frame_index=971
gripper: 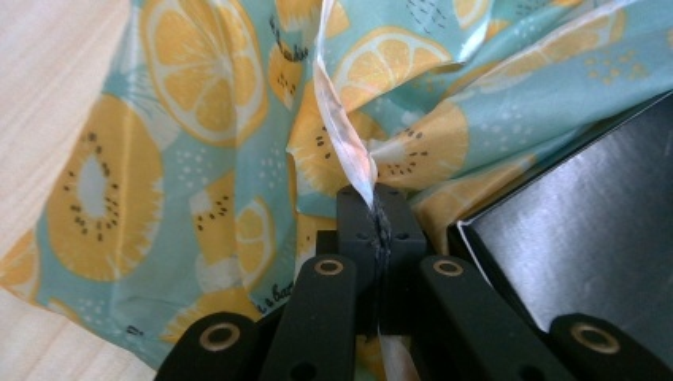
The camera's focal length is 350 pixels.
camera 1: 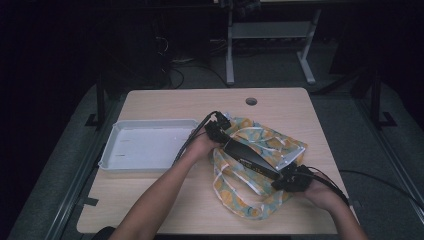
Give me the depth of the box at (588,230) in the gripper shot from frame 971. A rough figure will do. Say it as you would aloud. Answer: Nine centimetres.
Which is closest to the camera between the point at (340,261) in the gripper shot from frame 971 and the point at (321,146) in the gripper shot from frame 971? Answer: The point at (340,261) in the gripper shot from frame 971.
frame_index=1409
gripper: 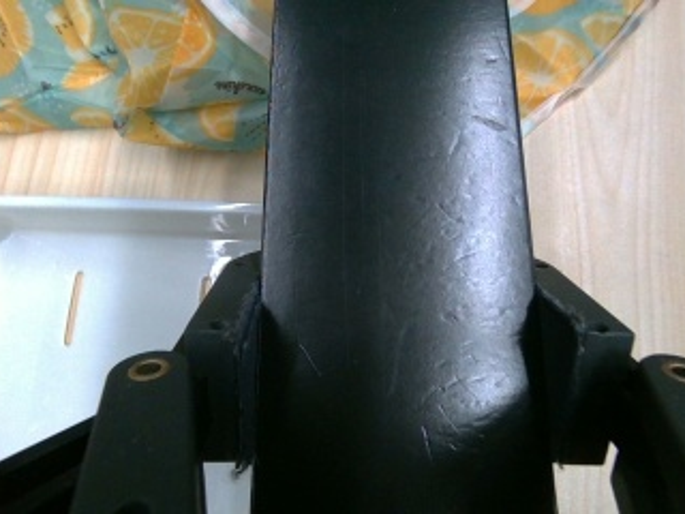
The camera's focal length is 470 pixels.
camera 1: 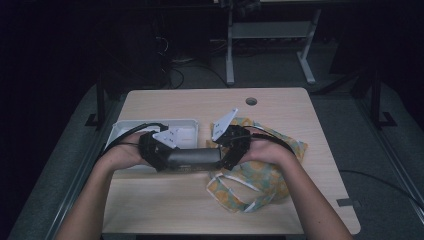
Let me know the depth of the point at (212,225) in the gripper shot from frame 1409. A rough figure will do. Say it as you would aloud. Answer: Twenty-one centimetres.
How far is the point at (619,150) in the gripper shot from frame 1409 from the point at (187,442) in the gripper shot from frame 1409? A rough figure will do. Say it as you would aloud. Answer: Twenty-three centimetres.
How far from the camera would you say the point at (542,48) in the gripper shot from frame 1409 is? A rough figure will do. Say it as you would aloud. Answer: Twenty-two centimetres.
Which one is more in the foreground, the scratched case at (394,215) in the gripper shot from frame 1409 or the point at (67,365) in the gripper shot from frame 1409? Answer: The scratched case at (394,215) in the gripper shot from frame 1409.
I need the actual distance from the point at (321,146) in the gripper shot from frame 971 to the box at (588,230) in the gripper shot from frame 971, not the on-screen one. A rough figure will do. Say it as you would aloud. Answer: Seven centimetres.
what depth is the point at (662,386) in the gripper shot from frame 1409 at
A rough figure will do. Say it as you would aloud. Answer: Six centimetres.
